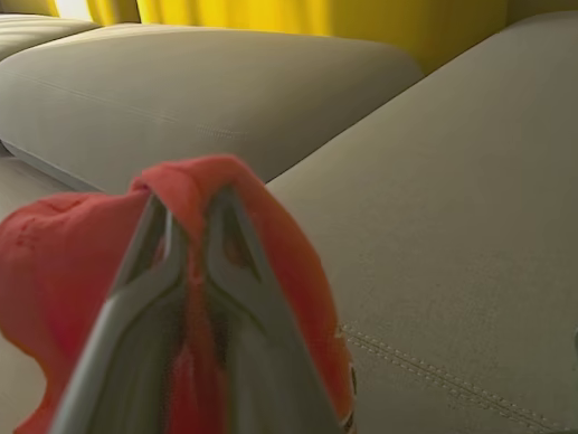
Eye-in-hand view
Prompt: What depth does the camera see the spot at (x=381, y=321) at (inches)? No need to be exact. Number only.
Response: 20

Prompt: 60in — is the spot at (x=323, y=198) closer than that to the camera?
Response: Yes.

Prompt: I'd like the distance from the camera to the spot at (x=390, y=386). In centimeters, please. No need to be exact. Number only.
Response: 50

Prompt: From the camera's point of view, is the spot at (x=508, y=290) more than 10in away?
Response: Yes.

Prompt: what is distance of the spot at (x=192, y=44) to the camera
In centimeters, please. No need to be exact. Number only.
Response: 129

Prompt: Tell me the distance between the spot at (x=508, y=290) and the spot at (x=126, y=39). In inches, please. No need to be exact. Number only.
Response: 48

